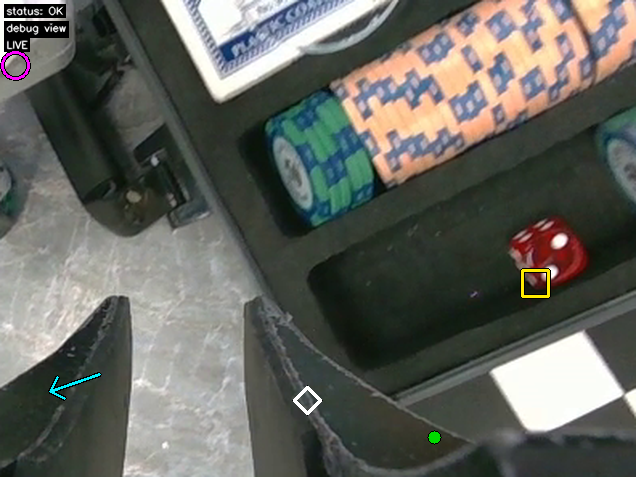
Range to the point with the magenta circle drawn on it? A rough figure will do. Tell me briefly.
It's 16 cm away.
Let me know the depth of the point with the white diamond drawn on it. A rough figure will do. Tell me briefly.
Maybe 9 cm.
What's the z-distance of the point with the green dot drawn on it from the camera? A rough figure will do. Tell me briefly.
Estimated at 8 cm.
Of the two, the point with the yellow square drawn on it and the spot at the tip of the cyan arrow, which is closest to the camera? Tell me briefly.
The spot at the tip of the cyan arrow is the nearer one.
